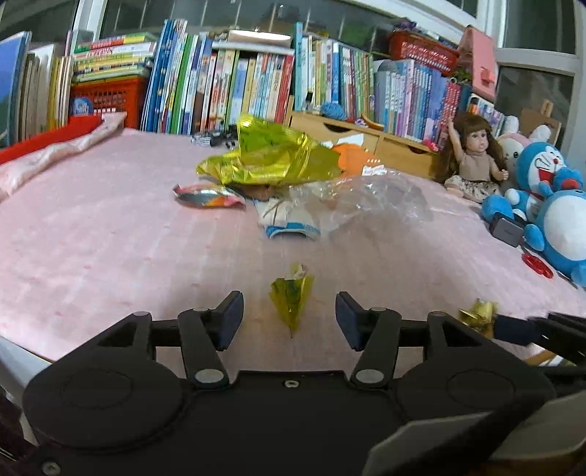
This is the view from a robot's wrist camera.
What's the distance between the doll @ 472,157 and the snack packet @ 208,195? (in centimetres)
66.8 centimetres
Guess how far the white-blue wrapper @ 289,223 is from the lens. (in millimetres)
261 millimetres
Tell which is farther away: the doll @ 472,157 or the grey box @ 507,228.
The doll
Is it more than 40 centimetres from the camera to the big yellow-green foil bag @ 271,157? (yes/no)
No
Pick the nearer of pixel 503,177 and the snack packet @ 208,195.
The snack packet @ 208,195
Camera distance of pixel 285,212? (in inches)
10.2 inches
